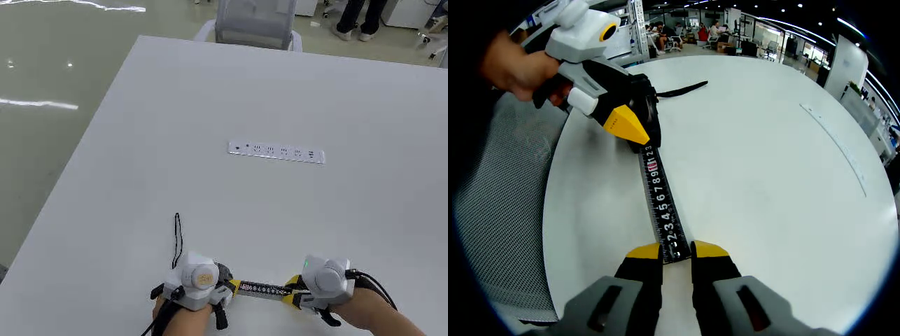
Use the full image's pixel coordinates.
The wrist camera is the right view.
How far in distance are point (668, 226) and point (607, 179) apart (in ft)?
0.329

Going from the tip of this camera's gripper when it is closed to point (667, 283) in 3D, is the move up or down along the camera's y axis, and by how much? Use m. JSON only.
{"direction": "down", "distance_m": 0.037}

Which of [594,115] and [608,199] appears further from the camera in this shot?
[608,199]

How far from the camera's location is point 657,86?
11.75 inches

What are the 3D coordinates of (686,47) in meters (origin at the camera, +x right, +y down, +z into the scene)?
(0.253, -3.925, 3.366)

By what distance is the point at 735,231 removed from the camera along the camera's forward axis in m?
0.128

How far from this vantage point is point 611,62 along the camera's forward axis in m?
0.162

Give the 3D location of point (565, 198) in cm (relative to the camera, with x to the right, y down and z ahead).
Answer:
(-15.4, 3.4, 15.7)

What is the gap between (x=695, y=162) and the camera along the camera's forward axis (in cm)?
17.4

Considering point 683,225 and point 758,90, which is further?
point 758,90

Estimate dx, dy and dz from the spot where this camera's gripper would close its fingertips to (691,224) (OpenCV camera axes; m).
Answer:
(0.008, -0.013, 0.010)

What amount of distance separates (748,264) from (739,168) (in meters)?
0.108

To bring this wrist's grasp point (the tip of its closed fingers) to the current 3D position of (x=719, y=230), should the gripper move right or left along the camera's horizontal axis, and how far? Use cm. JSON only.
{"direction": "right", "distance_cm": 3.4}

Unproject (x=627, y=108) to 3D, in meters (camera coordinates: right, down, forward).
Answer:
(-0.052, -0.065, 0.133)

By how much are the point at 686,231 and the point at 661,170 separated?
0.069 metres

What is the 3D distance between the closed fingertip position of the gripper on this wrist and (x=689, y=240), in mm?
6

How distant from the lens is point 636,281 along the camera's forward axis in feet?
0.190

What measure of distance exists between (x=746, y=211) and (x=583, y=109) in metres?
0.193

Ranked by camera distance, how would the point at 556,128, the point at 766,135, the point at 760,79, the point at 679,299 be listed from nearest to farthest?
the point at 679,299 → the point at 766,135 → the point at 556,128 → the point at 760,79

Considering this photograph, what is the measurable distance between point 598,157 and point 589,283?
6.55 inches

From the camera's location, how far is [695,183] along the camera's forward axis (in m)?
0.159

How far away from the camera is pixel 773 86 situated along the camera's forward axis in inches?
12.27

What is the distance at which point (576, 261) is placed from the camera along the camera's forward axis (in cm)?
11.3

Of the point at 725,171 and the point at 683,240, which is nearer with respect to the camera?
the point at 683,240

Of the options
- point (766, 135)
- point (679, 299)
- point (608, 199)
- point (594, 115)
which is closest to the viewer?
point (679, 299)

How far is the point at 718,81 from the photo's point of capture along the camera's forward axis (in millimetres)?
301

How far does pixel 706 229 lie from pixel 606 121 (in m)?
0.143
